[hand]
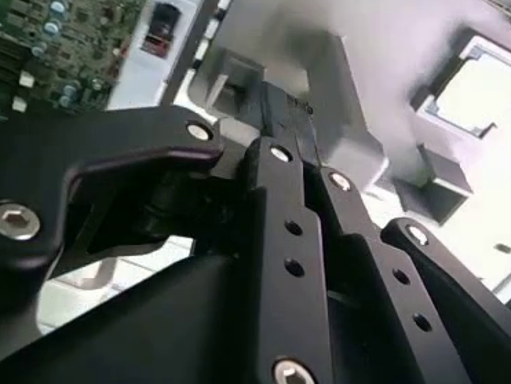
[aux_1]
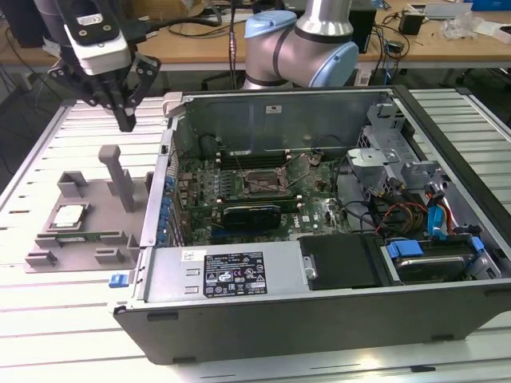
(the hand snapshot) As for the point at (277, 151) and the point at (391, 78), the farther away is the point at (391, 78).
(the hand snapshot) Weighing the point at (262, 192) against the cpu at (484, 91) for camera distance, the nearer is the point at (262, 192).
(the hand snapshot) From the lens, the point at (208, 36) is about 14.0 inches away.
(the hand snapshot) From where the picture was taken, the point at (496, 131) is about 15.4 inches away.
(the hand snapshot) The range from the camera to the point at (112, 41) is 13.5 inches.
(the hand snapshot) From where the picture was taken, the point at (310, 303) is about 3.2 inches away.
